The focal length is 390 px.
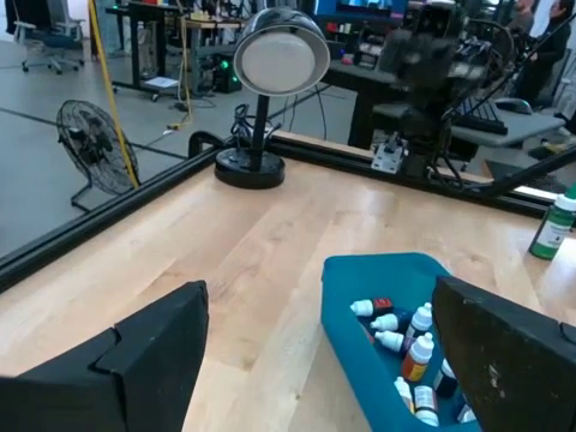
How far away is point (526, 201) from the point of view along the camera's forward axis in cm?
74.3

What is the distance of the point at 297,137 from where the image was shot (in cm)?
92.6

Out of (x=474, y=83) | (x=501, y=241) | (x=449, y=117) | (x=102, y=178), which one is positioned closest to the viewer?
(x=474, y=83)

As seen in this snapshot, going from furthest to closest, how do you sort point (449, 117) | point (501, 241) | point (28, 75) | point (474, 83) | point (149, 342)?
point (28, 75), point (449, 117), point (501, 241), point (474, 83), point (149, 342)

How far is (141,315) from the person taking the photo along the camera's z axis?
8.0cm

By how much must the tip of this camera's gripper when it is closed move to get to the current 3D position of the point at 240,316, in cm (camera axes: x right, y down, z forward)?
(-5.6, 8.1, 28.1)

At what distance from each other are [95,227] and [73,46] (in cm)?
478.1

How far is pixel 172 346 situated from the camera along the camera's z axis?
3.07 inches

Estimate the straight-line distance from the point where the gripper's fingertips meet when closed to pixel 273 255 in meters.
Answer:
0.388

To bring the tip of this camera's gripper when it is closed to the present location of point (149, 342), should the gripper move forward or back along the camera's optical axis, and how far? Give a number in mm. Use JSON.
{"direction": "back", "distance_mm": 41}

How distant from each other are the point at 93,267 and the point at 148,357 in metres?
0.411

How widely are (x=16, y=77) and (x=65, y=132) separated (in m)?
2.635

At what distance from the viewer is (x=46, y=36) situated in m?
4.077

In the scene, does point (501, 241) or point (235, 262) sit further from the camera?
point (501, 241)

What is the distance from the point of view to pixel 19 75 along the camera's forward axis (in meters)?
3.892

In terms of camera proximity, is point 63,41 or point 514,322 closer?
point 514,322

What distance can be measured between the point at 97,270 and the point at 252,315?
0.181m

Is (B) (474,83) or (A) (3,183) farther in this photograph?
(A) (3,183)

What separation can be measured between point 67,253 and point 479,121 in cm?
95.8

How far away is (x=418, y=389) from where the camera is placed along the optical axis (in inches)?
12.53

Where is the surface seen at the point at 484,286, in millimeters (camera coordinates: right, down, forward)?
(251, 90, 498)

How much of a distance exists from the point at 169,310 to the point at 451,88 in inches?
22.03

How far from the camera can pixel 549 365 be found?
6.5 centimetres

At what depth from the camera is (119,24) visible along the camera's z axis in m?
3.966

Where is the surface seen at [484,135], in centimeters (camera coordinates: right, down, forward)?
(49.2, -20.3, 97.8)

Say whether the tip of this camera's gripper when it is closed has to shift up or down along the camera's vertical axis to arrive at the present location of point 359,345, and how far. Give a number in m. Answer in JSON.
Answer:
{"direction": "down", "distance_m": 0.083}

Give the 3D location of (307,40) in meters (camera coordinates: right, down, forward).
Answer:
(0.025, -0.221, 0.490)
